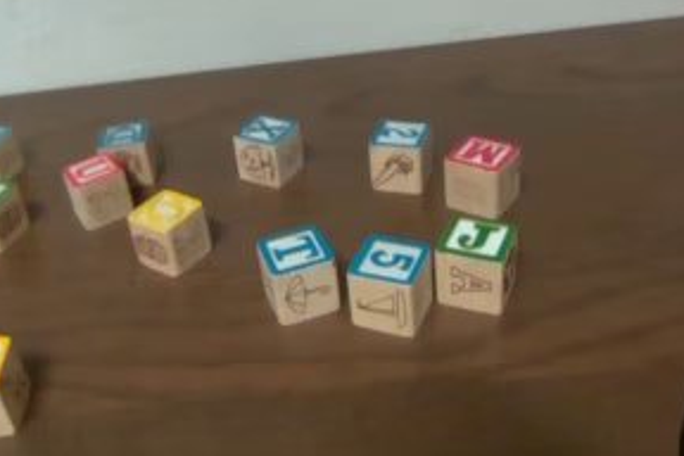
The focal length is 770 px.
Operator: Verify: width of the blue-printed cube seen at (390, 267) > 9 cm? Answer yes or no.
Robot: No.
